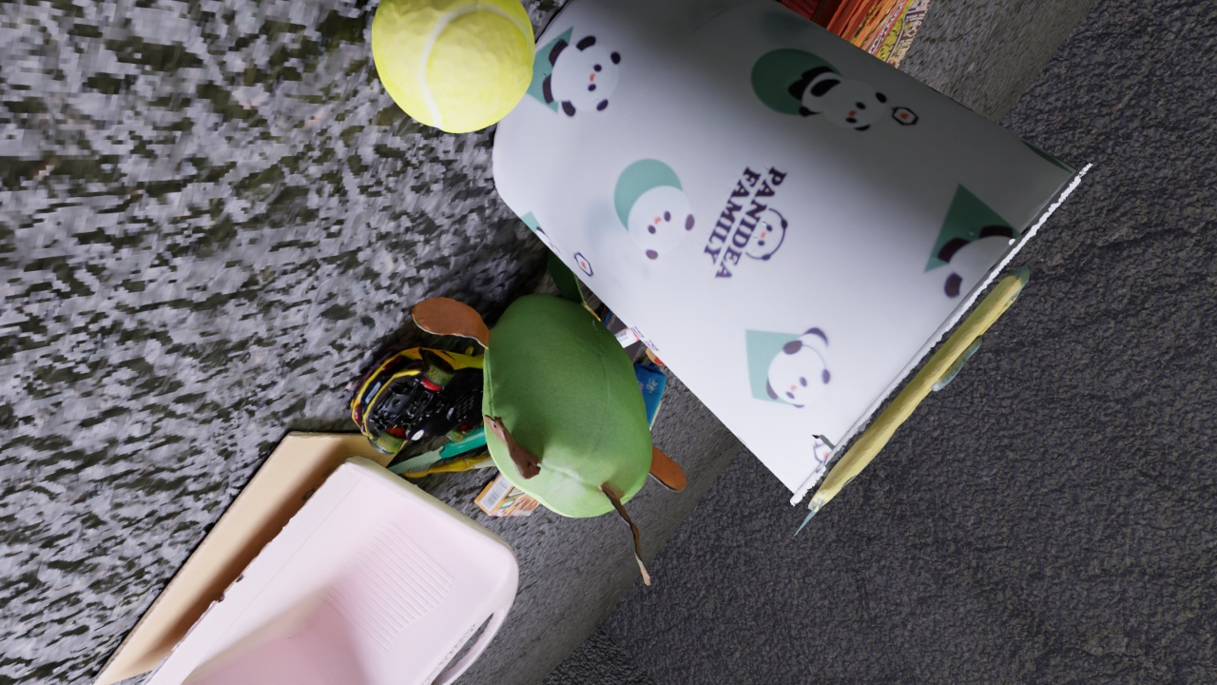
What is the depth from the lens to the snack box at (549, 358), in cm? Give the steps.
Edge pixels: (545, 294), (545, 439)
True size across the view ≈ 12.3 cm
Size in the image = 439 − 294 = 145 px
Focal length ≈ 870 px
Depth = focal length × true size ÷ size in the image = 870 × 12.3 ÷ 145 = 73.8 cm
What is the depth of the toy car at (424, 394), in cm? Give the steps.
Edge pixels: (350, 399), (482, 398)
True size across the view ≈ 9.1 cm
Size in the image = √((482 − 350)² + (399 − 398)²) = 132 px
Depth = focal length × true size ÷ size in the image = 870 × 9.1 ÷ 132 = 60.0 cm
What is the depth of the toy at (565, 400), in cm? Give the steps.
Edge pixels: (500, 317), (650, 584)
True size across the view ≈ 20.0 cm
Size in the image = √((650 − 500)² + (584 − 317)²) = 306 px
Depth = focal length × true size ÷ size in the image = 870 × 20.0 ÷ 306 = 56.9 cm
